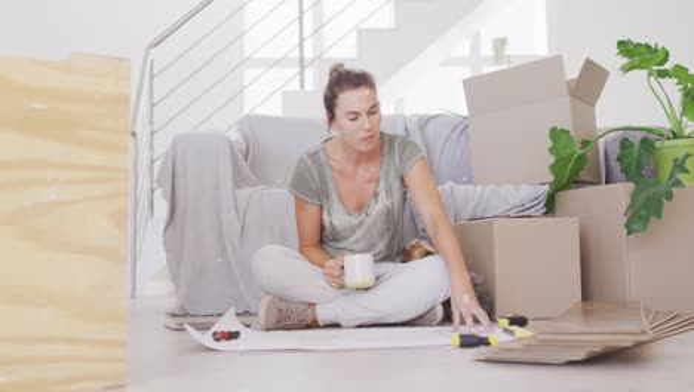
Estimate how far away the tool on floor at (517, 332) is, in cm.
141.4
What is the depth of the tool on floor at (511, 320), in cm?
153.7
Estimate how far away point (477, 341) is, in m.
1.33
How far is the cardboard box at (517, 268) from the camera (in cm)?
189.3
